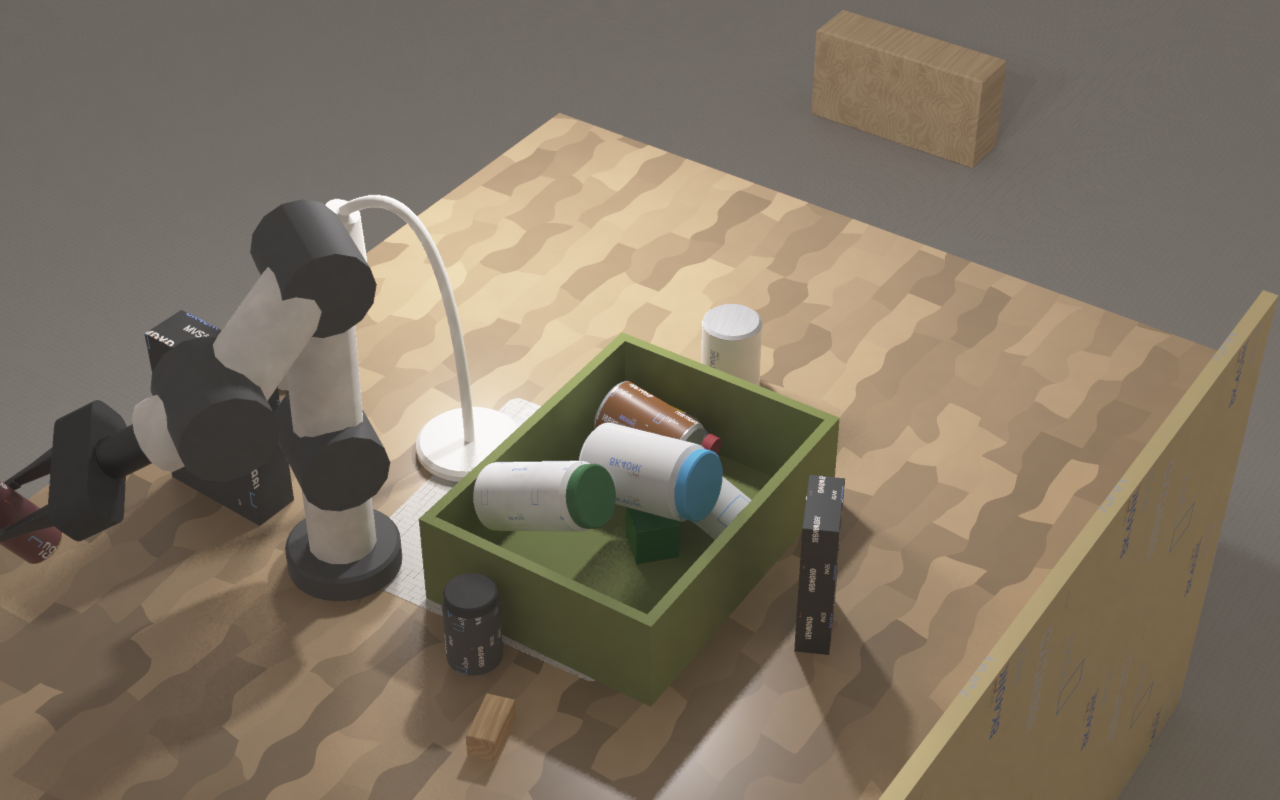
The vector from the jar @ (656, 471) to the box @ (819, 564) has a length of 0.21m.
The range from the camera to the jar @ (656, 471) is 2.19m.
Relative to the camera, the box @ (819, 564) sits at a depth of 2.11m.
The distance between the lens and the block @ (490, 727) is 2.08m.
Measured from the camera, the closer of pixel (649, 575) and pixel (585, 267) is pixel (649, 575).
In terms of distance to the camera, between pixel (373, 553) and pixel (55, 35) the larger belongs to pixel (55, 35).
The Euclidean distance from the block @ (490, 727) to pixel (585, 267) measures 0.86m.
